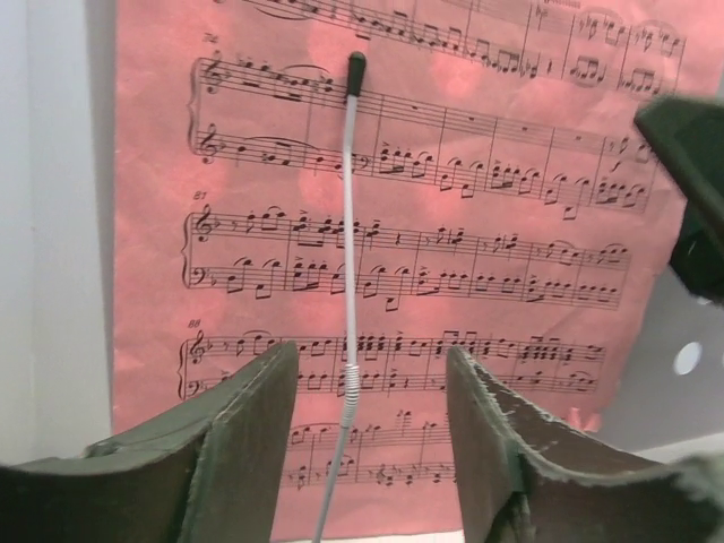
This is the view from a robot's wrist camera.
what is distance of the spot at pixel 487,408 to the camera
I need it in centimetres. 9.1 centimetres
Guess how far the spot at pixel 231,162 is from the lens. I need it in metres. 0.157 metres
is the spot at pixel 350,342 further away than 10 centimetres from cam Yes
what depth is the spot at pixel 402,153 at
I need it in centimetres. 17.3 centimetres
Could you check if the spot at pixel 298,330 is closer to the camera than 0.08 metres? No
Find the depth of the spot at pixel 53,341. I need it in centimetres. 71.0 centimetres
